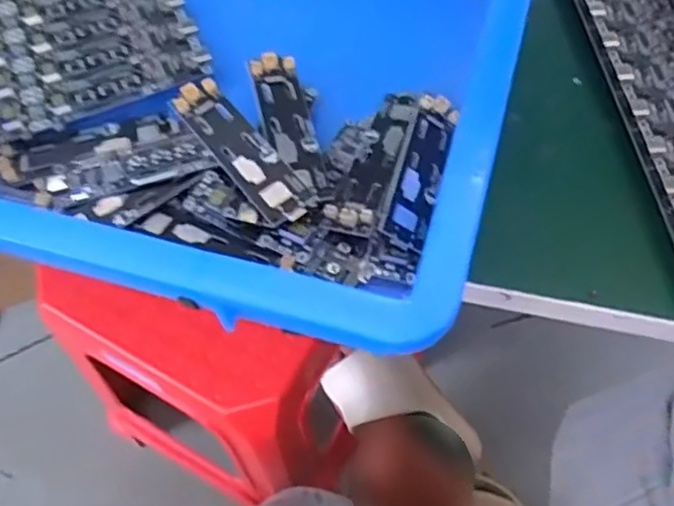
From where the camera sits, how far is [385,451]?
783 mm

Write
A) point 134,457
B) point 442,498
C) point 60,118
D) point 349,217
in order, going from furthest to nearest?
1. point 134,457
2. point 442,498
3. point 60,118
4. point 349,217

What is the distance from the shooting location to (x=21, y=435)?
1.04m

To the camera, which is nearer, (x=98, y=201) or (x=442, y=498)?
(x=98, y=201)

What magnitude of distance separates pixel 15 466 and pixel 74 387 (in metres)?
0.14

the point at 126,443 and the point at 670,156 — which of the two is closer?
the point at 670,156

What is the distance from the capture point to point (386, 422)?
790 millimetres

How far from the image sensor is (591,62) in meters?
0.36

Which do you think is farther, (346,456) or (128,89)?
(346,456)

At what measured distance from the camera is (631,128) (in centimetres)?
33.3

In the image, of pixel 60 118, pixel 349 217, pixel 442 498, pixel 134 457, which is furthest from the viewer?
pixel 134 457

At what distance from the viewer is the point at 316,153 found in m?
0.32

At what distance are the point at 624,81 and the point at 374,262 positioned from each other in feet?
0.55

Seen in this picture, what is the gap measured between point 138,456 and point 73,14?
0.80 m

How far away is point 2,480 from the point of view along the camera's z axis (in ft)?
3.31

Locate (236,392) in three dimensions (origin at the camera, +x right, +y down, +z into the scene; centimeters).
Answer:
(-8.8, 12.2, 58.1)

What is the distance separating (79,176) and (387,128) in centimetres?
15.2

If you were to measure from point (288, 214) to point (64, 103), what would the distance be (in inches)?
5.45

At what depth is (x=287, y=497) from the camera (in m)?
0.68

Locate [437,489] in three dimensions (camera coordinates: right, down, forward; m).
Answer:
(0.117, 0.275, 0.774)

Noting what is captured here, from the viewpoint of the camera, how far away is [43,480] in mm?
1013

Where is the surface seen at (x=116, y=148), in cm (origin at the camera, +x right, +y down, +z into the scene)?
(-10.9, -5.1, 32.8)

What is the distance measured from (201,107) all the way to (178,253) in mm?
107
